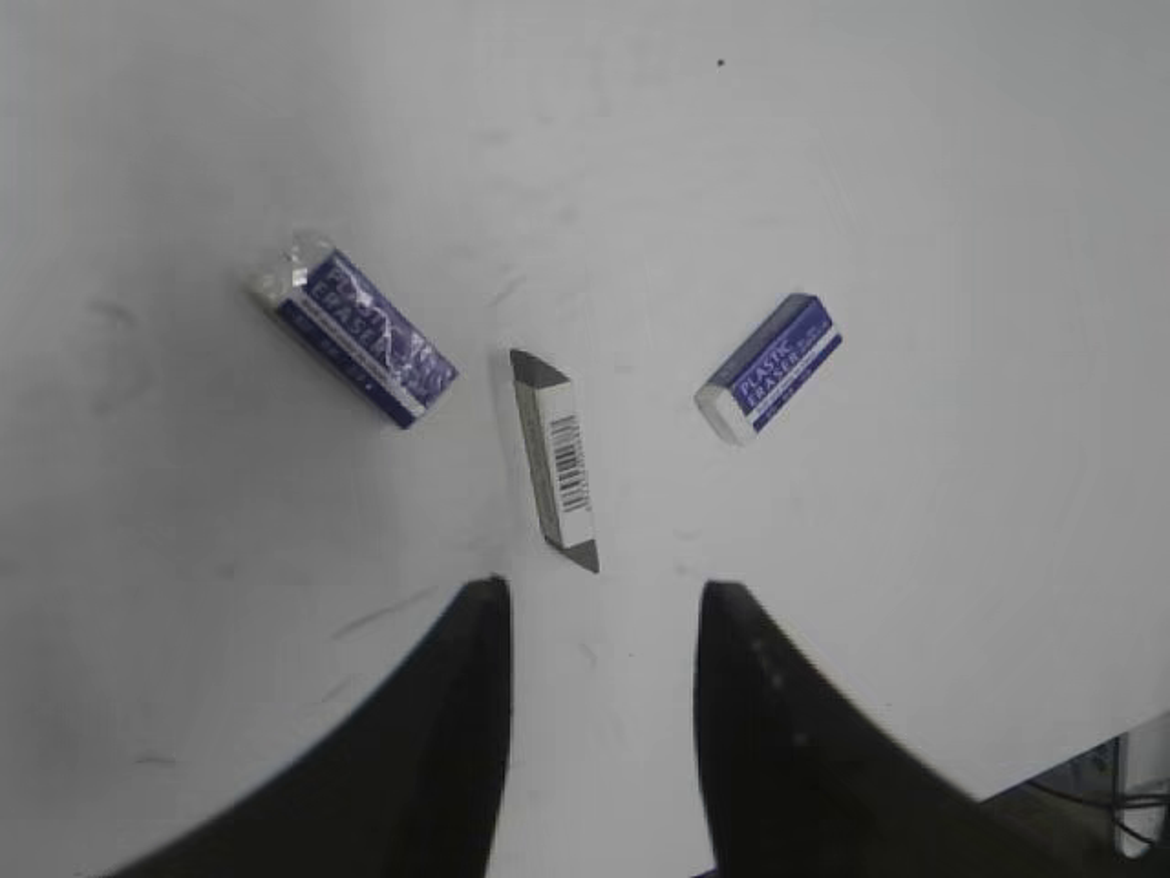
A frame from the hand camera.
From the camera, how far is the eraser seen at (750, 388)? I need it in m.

0.262 m

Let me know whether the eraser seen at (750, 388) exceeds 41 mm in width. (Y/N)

N

